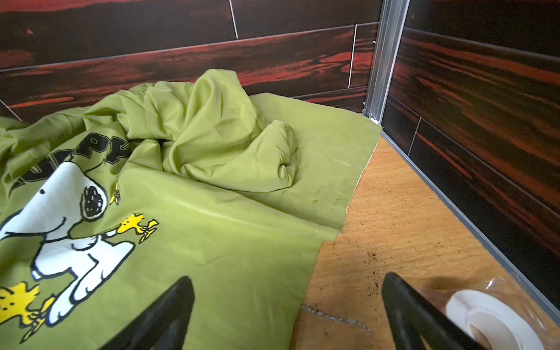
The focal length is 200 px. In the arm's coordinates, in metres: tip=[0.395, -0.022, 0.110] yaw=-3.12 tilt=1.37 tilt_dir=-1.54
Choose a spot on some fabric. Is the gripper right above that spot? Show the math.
Fabric: at (195, 183)
Where the gripper would land: (293, 345)
Error right in the image ≈ -0.105 m
Error up in the image ≈ 0.130 m
Image right, in the arm's axes = (cos(yaw), sin(yaw)) = (cos(-3.12), sin(-3.12)) = (-1.000, -0.022)
Image up, in the arm's axes = (-sin(yaw), cos(yaw)) = (0.022, -1.000)
Move = error right * image right + error up * image up = -0.105 * (-1.000, -0.022) + 0.130 * (0.022, -1.000) = (0.108, -0.128) m
New position = tip + move = (0.395, -0.022) + (0.108, -0.128) = (0.503, -0.150) m
Length of the move = sqrt(0.108^2 + (-0.128)^2) = 0.167 m
Lined up (within 0.02 m)? 0.167 >= 0.02, so no
